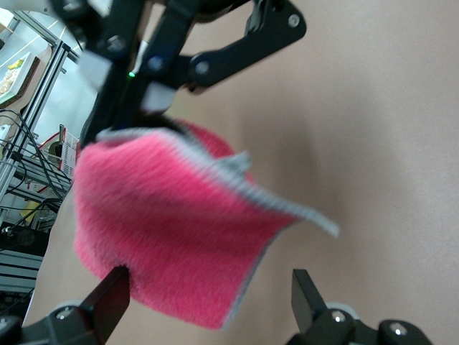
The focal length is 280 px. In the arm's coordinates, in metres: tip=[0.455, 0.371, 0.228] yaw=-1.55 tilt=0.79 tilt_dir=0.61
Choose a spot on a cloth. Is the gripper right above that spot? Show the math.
Cloth: at (166, 230)
Going straight down, the gripper lands at: (212, 274)
Error right in the picture ≈ -0.001 m
Error up in the picture ≈ 0.016 m
Picture right, in the arm's axes = (cos(yaw), sin(yaw)) = (cos(-1.55), sin(-1.55)) = (0.021, -1.000)
Picture up, in the arm's axes = (-sin(yaw), cos(yaw)) = (1.000, 0.021)
Move = error right × picture right + error up × picture up = -0.001 × (0.021, -1.000) + 0.016 × (1.000, 0.021) = (0.016, 0.001) m
Target = tip + move = (0.455, 0.371) + (0.016, 0.001) = (0.471, 0.372) m
Distance to move = √(0.016² + 0.001²) = 0.016 m
Lined up (within 0.02 m)? 0.016 < 0.02, so yes
